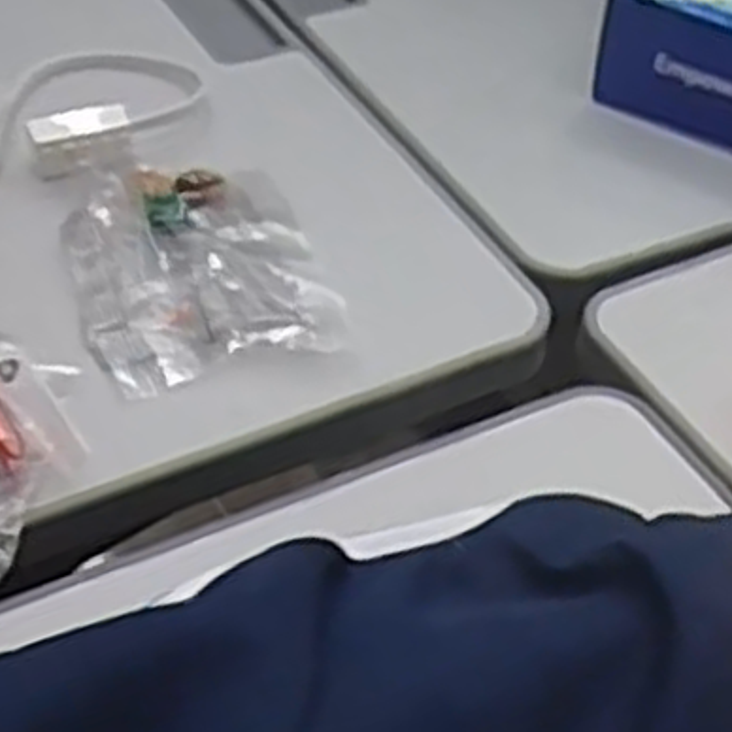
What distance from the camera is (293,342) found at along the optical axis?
1.544 feet

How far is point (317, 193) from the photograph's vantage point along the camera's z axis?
0.552m

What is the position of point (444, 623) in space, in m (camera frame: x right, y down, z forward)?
(0.021, 0.069, 0.346)

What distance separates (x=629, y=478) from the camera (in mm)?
469

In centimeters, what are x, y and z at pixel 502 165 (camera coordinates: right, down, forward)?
(6.5, -9.5, 62.8)

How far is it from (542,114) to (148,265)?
0.225m

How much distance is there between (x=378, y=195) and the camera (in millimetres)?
549

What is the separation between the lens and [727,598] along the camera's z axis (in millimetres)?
340

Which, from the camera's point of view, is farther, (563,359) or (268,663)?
(563,359)

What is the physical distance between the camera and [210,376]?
18.39 inches

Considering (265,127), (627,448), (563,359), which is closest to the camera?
(627,448)

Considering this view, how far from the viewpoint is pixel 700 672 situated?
32.9 cm

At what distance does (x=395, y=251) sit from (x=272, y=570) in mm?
197

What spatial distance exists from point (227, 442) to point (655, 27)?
0.277 meters

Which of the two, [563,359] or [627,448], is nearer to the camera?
[627,448]

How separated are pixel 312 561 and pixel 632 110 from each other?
1.057 feet

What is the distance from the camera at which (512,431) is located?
18.46 inches

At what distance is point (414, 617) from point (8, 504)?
0.149 metres

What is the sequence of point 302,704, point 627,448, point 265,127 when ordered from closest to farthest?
point 302,704 < point 627,448 < point 265,127

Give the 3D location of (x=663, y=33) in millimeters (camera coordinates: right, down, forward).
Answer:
(130, -145, 578)

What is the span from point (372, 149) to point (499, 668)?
0.943 feet

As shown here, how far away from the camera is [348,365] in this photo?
46.7 centimetres

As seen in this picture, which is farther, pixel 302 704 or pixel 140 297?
pixel 140 297
